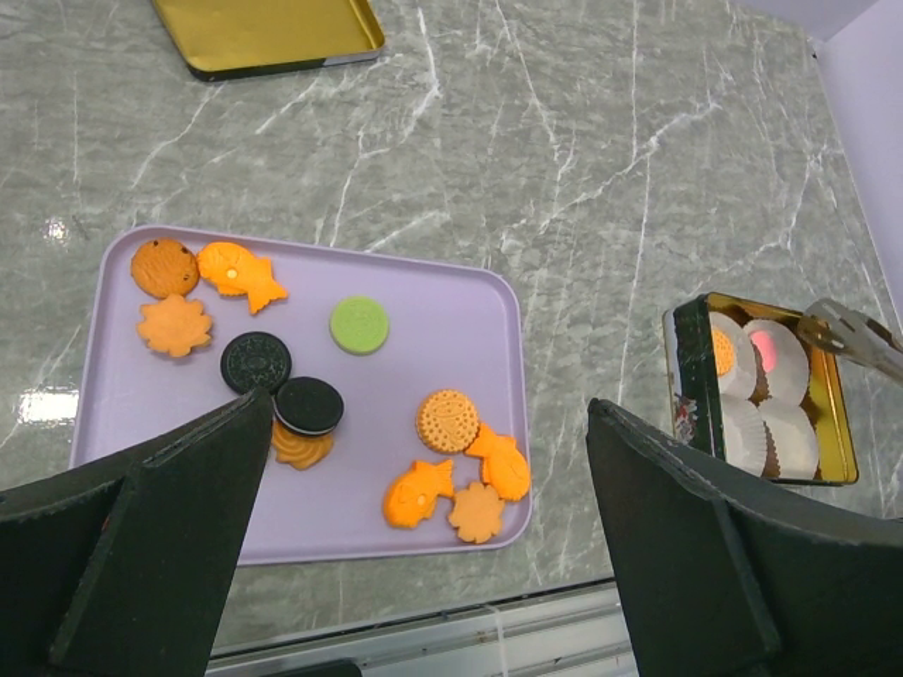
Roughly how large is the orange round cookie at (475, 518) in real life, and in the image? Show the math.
True size ≈ 4.2 cm
Edge pixels: (469, 542), (485, 485)
Size in pixels = √((485 − 469)² + (542 − 485)²) = 59 px
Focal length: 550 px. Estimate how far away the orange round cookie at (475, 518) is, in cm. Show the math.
Distance = focal length × true size ÷ size in pixels = 550 × 4.2 ÷ 59 = 39.2 cm
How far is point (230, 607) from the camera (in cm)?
34.0
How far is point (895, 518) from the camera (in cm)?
60.4
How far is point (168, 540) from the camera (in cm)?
9.6
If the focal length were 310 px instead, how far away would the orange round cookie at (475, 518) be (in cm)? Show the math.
Distance = focal length × true size ÷ size in pixels = 310 × 4.2 ÷ 59 = 22.1 cm
